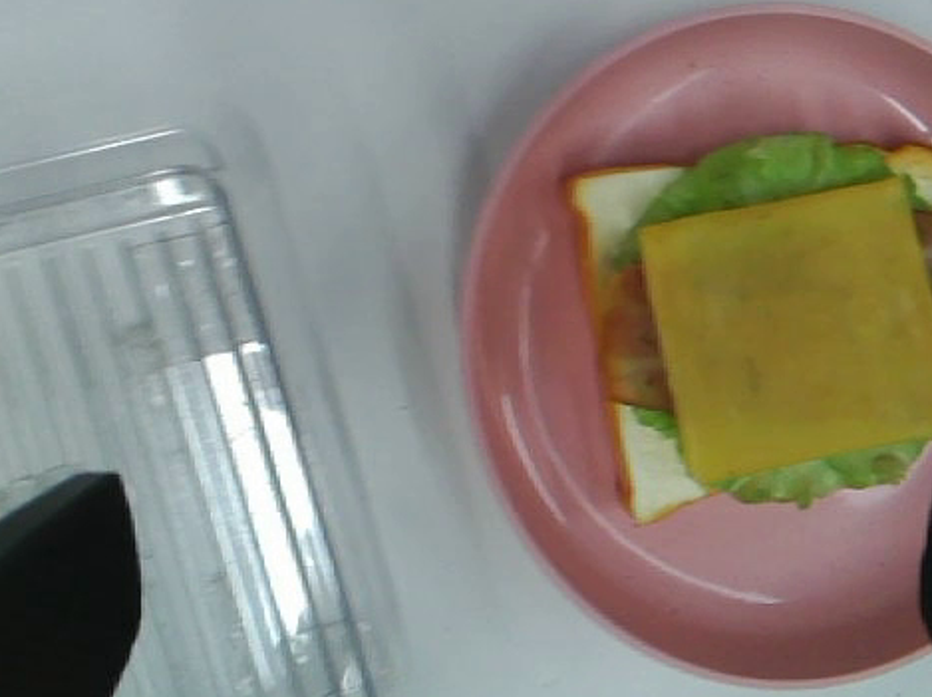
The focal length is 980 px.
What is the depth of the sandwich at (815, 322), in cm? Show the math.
Physical size: about 11.1 cm
Edge pixels: (782, 135), (844, 487)
Size in the image = sqrt((844 - 782)^2 + (487 - 135)^2) = 357 px
Distance = focal length * physical size / size in the image = 980 * 11.1 / 357 = 30.5 cm
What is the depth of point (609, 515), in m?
0.32
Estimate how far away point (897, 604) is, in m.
0.32
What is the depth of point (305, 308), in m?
0.31
